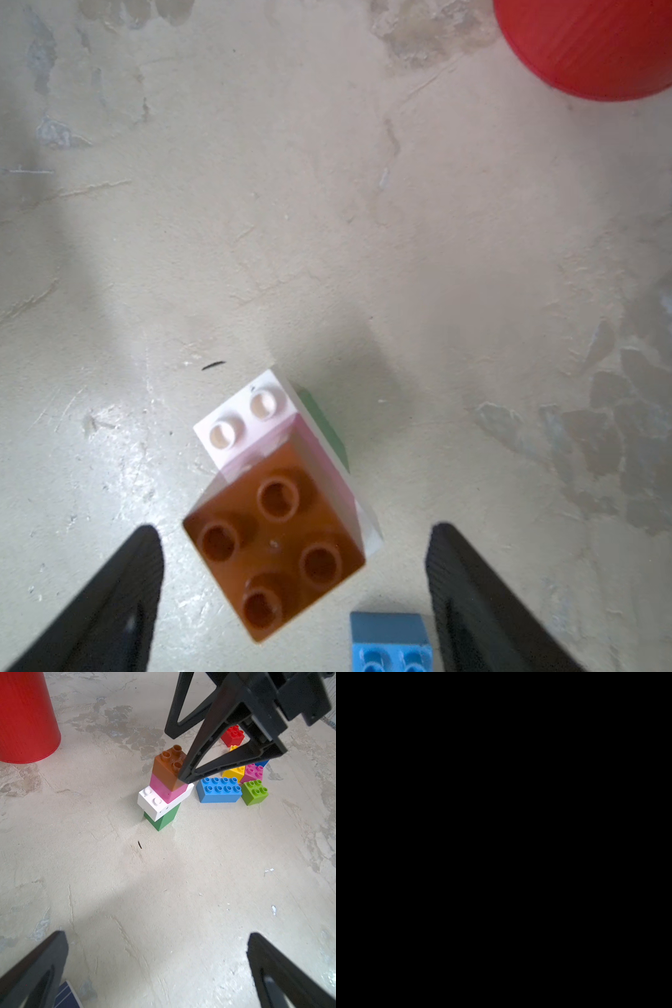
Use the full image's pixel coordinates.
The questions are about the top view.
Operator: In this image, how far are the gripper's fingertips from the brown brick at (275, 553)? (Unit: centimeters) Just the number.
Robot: 0.5
